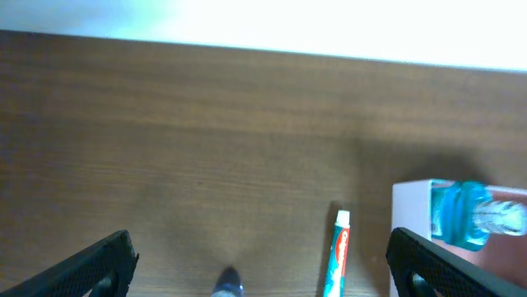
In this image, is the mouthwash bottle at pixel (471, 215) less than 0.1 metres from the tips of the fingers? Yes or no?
no
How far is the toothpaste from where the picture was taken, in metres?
The depth is 0.397 metres.
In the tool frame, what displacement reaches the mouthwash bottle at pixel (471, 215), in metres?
Shift 0.225 metres right, 0.119 metres down and 0.156 metres forward.
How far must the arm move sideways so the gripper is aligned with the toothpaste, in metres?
About 0.114 metres right.
